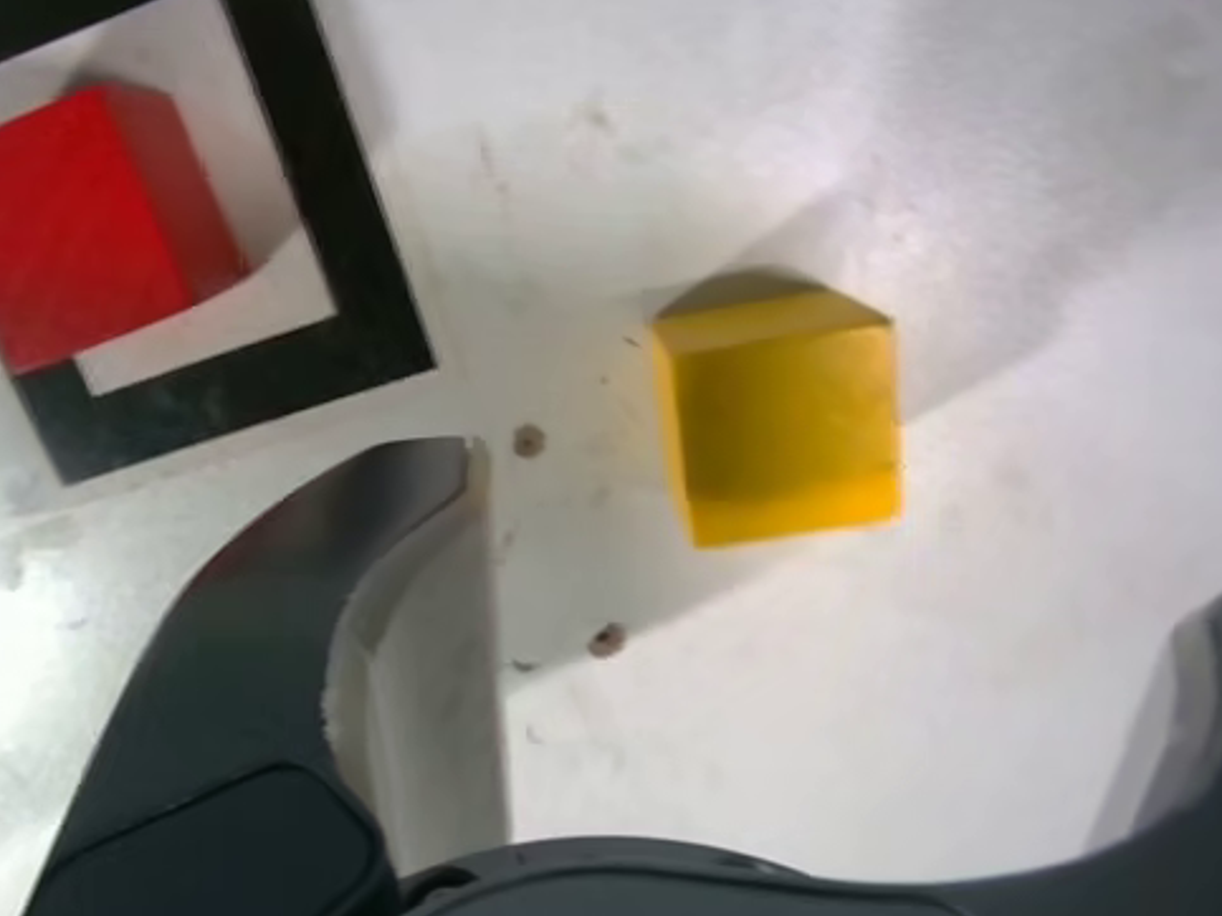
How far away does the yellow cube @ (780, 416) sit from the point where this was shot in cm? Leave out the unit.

18.1

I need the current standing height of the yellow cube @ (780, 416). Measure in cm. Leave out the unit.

4.1

